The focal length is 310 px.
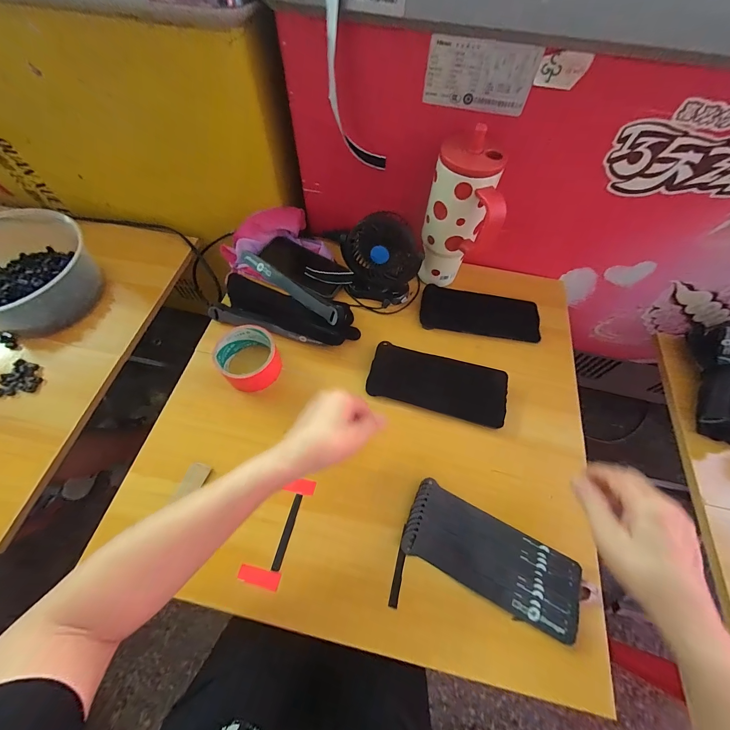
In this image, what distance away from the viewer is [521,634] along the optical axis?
337mm

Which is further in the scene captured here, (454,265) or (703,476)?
(703,476)

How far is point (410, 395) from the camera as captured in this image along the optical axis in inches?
18.48

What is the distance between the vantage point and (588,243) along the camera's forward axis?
570 millimetres

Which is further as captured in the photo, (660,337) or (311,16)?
(660,337)

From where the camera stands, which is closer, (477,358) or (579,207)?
(477,358)

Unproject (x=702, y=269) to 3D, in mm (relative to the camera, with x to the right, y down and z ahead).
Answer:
(549, -155, 510)

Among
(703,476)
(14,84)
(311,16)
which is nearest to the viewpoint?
(311,16)

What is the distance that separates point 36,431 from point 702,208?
1.107 m

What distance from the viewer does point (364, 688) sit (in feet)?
1.343

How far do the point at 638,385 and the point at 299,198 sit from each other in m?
1.022

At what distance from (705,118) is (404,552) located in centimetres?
60.4

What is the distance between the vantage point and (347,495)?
40.8cm

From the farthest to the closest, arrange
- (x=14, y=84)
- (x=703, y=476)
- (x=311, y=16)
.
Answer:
(x=703, y=476) → (x=14, y=84) → (x=311, y=16)

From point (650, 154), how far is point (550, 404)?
342 mm

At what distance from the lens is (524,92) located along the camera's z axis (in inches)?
14.65

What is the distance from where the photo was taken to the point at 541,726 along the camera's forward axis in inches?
28.22

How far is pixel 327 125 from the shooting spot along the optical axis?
0.457 m

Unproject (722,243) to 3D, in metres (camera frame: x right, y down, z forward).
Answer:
(0.532, -0.180, 0.467)

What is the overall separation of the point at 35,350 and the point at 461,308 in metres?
0.759

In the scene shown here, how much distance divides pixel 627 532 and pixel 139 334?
0.742 meters

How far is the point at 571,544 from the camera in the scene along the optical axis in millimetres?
374

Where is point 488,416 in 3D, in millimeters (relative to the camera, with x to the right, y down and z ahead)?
(177, 74, 450)
